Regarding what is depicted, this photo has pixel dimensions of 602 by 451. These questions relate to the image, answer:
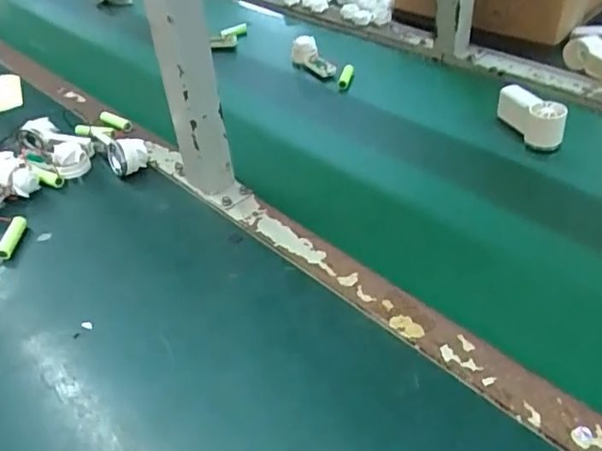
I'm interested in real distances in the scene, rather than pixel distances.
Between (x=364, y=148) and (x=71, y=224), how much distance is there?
36.7 cm

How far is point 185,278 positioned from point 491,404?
0.29 metres

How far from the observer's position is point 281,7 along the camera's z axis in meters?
1.06

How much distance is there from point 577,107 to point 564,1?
0.17 meters

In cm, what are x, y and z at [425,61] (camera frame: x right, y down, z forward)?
(18.3, -24.2, 84.0)

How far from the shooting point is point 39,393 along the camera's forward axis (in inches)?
18.23

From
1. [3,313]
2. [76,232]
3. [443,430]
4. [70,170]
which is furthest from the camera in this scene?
[70,170]

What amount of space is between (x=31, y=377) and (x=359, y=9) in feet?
2.39

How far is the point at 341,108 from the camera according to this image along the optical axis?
77.5 centimetres

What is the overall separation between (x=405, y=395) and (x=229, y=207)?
28.5cm

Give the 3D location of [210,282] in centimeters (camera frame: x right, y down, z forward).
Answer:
(-8.3, 5.2, 52.5)

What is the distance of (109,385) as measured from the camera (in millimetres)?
467

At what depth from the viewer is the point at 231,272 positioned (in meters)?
0.53

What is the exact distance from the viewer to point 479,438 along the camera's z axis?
389 mm

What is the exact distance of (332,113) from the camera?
769 millimetres

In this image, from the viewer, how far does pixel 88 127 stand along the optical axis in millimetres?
756

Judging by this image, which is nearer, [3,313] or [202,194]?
[3,313]

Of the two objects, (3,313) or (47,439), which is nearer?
(47,439)

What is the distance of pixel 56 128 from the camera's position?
74.3 centimetres

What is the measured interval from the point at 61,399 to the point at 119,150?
306mm

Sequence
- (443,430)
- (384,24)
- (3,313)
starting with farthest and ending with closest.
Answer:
(384,24) > (3,313) > (443,430)

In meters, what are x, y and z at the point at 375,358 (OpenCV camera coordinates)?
(0.058, 0.103, 0.445)

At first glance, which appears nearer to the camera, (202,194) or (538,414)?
(538,414)
